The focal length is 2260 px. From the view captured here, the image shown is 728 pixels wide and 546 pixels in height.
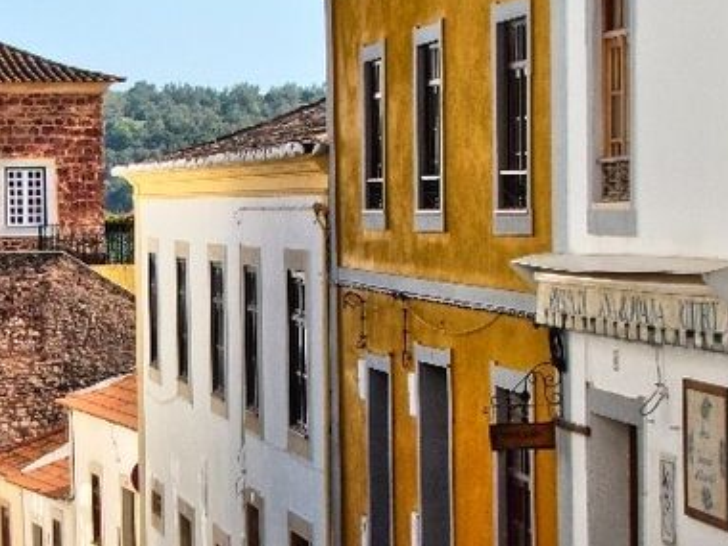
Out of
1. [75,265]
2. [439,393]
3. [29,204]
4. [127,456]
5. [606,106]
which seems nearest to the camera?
[606,106]

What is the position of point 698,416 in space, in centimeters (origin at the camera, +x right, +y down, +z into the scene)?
(172, 74, 1175)

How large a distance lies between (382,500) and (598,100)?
19.9 ft

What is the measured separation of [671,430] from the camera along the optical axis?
480 inches

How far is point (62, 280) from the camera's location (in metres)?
38.6

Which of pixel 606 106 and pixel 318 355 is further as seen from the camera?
pixel 318 355

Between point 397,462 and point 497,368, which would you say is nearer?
point 497,368

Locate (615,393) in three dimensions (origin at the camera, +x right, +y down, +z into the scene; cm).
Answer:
(144, 69, 1302)

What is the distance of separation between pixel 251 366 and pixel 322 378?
114 inches

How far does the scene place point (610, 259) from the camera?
12.7m

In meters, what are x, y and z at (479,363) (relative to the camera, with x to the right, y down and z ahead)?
(0.80, 0.62, 15.65)

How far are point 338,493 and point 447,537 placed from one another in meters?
3.10

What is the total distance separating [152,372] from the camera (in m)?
28.2

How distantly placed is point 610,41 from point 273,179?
8679mm

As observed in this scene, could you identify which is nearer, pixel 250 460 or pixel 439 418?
pixel 439 418

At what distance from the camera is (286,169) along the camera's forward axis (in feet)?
69.5

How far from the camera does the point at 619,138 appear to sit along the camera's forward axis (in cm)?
1329

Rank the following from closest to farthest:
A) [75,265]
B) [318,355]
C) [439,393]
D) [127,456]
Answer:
[439,393]
[318,355]
[127,456]
[75,265]

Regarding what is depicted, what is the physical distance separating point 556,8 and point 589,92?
743 millimetres

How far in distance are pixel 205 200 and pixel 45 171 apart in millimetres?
21620

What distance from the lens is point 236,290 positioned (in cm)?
2300

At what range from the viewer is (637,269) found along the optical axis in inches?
471

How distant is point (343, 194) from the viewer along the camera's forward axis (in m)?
19.6
